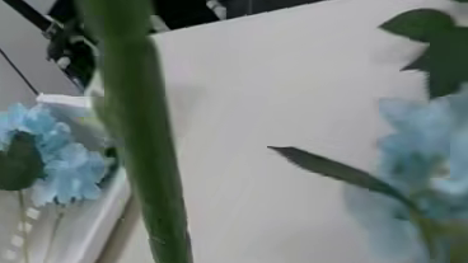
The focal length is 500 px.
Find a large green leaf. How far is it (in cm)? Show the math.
Location: (415, 24)
Edge pixels: (417, 9), (417, 40)
Apparent size = 40 - 9 = 31 px
Actual size: about 2.7 cm
Depth = focal length * actual size / apparent size = 500 * 2.7 / 31 = 43.5 cm
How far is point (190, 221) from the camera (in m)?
0.559
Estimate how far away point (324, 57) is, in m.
0.532
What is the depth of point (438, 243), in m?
0.280
